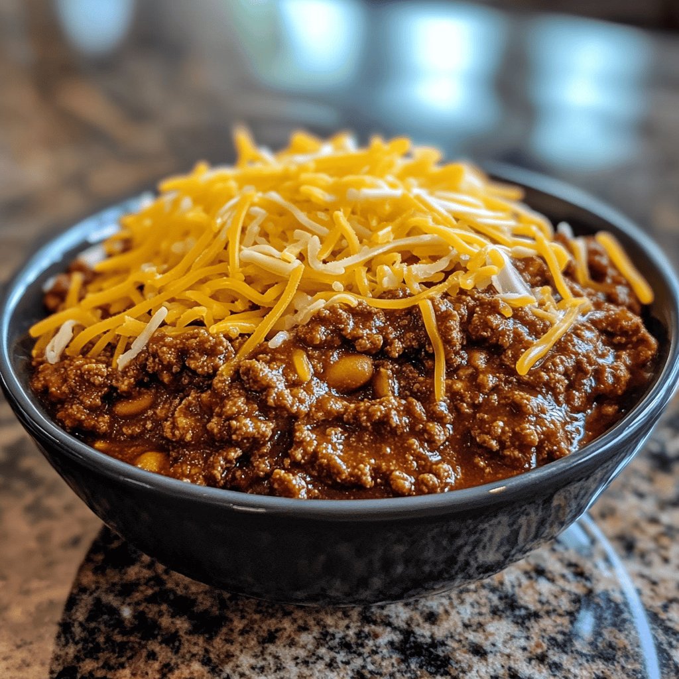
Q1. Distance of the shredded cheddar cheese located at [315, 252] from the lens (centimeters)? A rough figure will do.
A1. 32

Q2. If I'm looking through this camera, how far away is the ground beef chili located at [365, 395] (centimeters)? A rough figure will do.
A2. 31

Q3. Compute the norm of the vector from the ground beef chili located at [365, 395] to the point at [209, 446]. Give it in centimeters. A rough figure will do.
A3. 4

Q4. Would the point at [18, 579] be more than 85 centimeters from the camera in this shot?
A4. no

